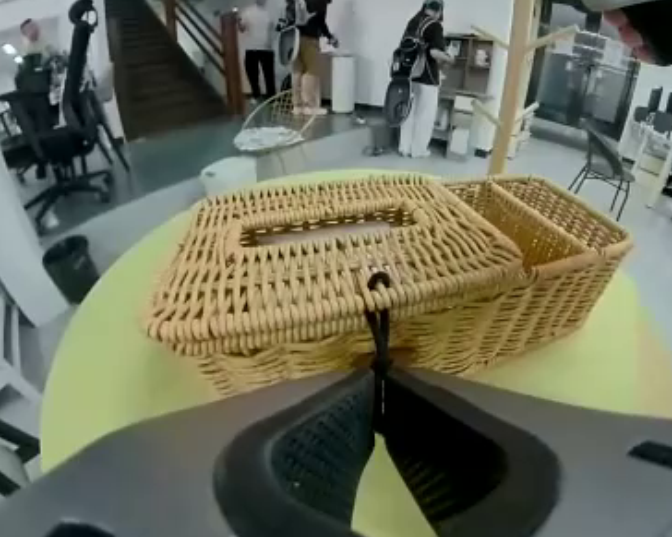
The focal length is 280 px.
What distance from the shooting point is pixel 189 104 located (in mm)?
2970

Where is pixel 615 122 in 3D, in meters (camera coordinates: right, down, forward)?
(4.682, -2.367, 2.884)

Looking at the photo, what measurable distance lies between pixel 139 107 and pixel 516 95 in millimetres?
3875

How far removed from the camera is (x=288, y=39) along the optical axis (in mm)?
2360

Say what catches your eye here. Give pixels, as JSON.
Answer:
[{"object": "box", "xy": [375, 257]}]

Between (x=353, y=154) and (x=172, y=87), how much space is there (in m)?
2.64

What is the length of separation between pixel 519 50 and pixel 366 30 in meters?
3.58

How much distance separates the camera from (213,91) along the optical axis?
126.09 inches

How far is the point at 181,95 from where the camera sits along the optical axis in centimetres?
298.4

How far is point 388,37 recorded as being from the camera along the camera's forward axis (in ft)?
8.37

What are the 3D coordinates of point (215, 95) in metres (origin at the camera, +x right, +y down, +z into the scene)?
(-1.683, -2.245, 3.195)

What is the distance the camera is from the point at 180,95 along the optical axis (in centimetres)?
296.5

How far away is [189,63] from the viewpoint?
3.24m

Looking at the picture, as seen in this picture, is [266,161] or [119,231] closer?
[119,231]

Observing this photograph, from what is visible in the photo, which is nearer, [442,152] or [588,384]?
[588,384]

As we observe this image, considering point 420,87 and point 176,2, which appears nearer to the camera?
point 420,87

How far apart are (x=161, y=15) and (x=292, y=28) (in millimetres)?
3334

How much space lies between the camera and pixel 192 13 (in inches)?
113.86
